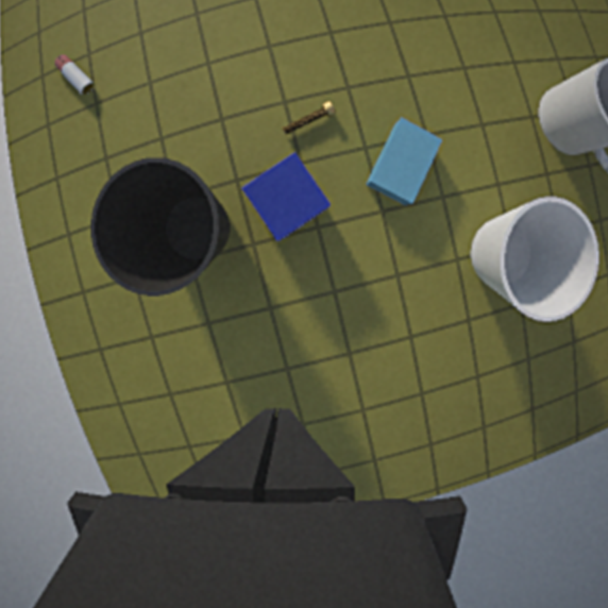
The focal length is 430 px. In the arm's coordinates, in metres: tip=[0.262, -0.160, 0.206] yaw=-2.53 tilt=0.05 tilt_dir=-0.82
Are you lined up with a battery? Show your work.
Battery: at (74, 74)
Where the gripper would land: (292, 313)
Offset right in the image ~ -0.192 m
Offset up in the image ~ 0.220 m
Image right, in the arm's axes = (cos(yaw), sin(yaw)) = (cos(-2.53), sin(-2.53)) = (-0.819, -0.574)
Image up, in the arm's axes = (-sin(yaw), cos(yaw)) = (0.574, -0.819)
Move = offset right * image right + offset up * image up = -0.192 * (-0.819, -0.574) + 0.220 * (0.574, -0.819) = (0.284, -0.070) m
Goal = tip + move = (0.262, -0.160) + (0.284, -0.070) = (0.546, -0.230) m
Length of the move = sqrt(0.284**2 + (-0.070)**2) = 0.292 m
Lined up (within 0.02 m)? 0.292 >= 0.02, so no
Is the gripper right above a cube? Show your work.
Cube: at (286, 197)
Where the gripper would land: (292, 313)
Offset right in the image ~ 0.000 m
Offset up in the image ~ 0.092 m
Image right, in the arm's axes = (cos(yaw), sin(yaw)) = (cos(-2.53), sin(-2.53)) = (-0.819, -0.574)
Image up, in the arm's axes = (-sin(yaw), cos(yaw)) = (0.574, -0.819)
Move = offset right * image right + offset up * image up = 0.000 * (-0.819, -0.574) + 0.092 * (0.574, -0.819) = (0.053, -0.075) m
Goal = tip + move = (0.262, -0.160) + (0.053, -0.075) = (0.315, -0.235) m
Length of the move = sqrt(0.053**2 + (-0.075)**2) = 0.092 m
Lined up (within 0.02 m)? 0.092 >= 0.02, so no
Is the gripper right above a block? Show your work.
Block: at (405, 161)
Where the gripper would land: (292, 313)
Offset right in the image ~ 0.091 m
Offset up in the image ~ 0.121 m
Image right, in the arm's axes = (cos(yaw), sin(yaw)) = (cos(-2.53), sin(-2.53)) = (-0.819, -0.574)
Image up, in the arm's axes = (-sin(yaw), cos(yaw)) = (0.574, -0.819)
Move = offset right * image right + offset up * image up = 0.091 * (-0.819, -0.574) + 0.121 * (0.574, -0.819) = (-0.005, -0.151) m
Goal = tip + move = (0.262, -0.160) + (-0.005, -0.151) = (0.257, -0.311) m
Length of the move = sqrt((-0.005)**2 + (-0.151)**2) = 0.151 m
Lined up (within 0.02 m)? 0.151 >= 0.02, so no
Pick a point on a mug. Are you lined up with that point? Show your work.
Mug: at (586, 121)
Where the gripper would land: (292, 313)
Offset right in the image ~ 0.239 m
Offset up in the image ~ 0.156 m
Image right, in the arm's axes = (cos(yaw), sin(yaw)) = (cos(-2.53), sin(-2.53)) = (-0.819, -0.574)
Image up, in the arm's axes = (-sin(yaw), cos(yaw)) = (0.574, -0.819)
Move = offset right * image right + offset up * image up = 0.239 * (-0.819, -0.574) + 0.156 * (0.574, -0.819) = (-0.106, -0.265) m
Goal = tip + move = (0.262, -0.160) + (-0.106, -0.265) = (0.156, -0.425) m
Length of the move = sqrt((-0.106)**2 + (-0.265)**2) = 0.285 m
Lined up (within 0.02 m)? 0.285 >= 0.02, so no
